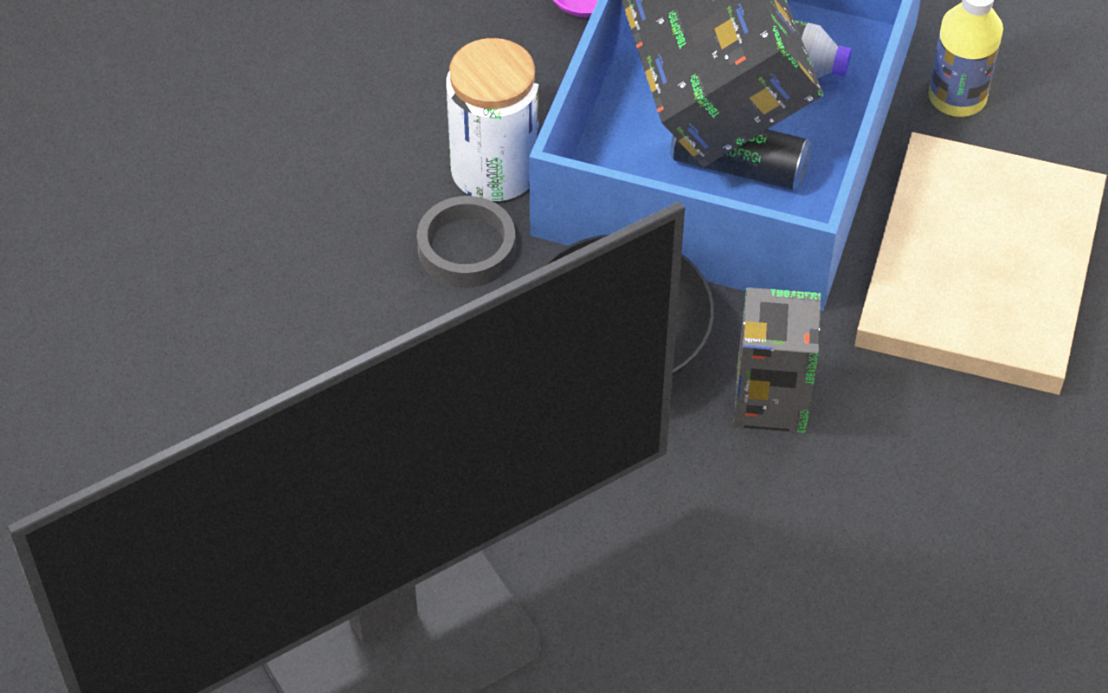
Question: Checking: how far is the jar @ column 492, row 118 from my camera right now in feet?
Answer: Estimated at 7.2 feet.

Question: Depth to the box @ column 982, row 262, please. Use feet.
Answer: I'd estimate 7.3 feet.

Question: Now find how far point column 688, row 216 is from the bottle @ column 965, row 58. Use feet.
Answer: About 1.2 feet.

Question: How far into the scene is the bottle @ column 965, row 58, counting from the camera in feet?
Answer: The depth is 7.6 feet.

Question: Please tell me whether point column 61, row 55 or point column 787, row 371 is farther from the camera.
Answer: The farther one is point column 61, row 55.

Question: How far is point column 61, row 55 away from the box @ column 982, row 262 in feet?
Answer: 3.2 feet or so.

